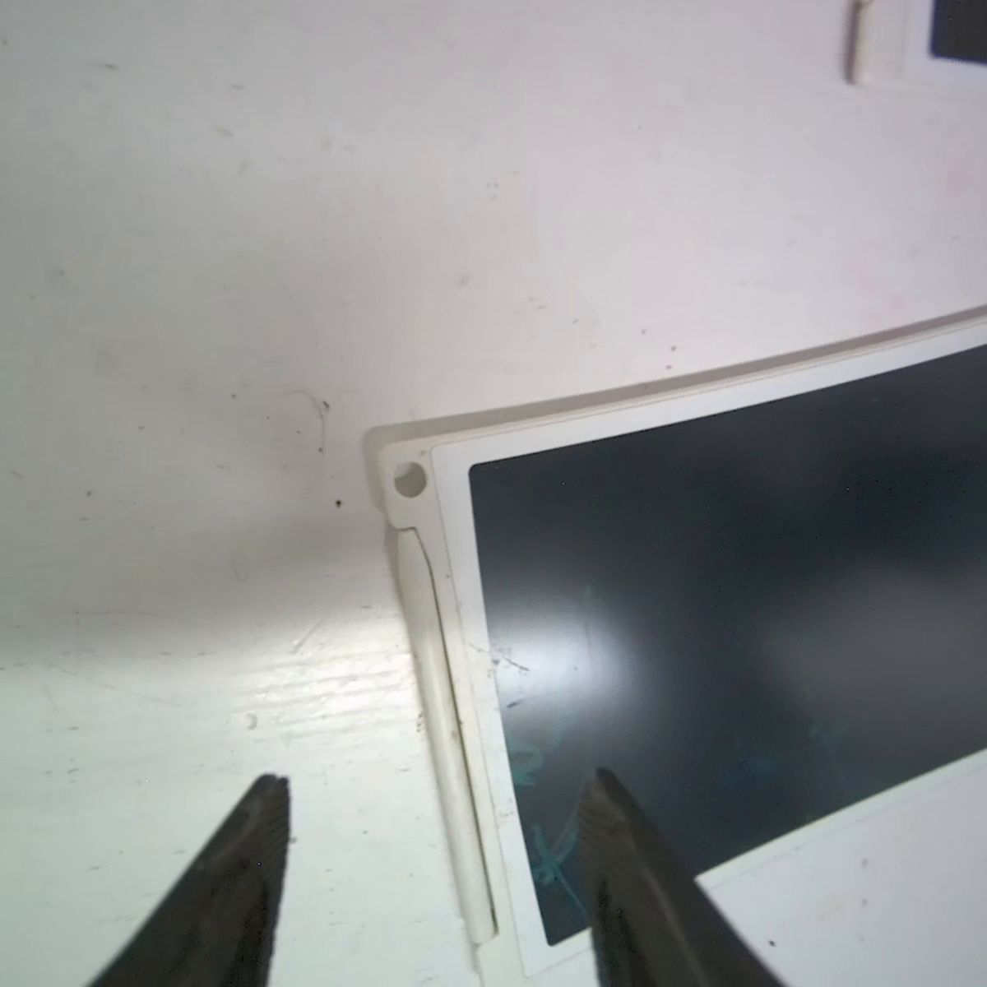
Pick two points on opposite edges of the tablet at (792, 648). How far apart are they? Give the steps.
Real size ≈ 15.6 cm
Edges: (732, 371), (833, 830)
Size in the image = √((833 − 732)² + (830 − 371)²) = 470 px
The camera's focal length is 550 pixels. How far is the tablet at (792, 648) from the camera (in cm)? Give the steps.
Depth = focal length × real size ÷ size in the image = 550 × 15.6 ÷ 470 = 18.3 cm
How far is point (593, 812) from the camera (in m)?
0.089
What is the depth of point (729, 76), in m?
0.144
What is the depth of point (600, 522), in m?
0.155
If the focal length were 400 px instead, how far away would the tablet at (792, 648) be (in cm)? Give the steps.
Depth = focal length × real size ÷ size in the image = 400 × 15.6 ÷ 470 = 13.3 cm
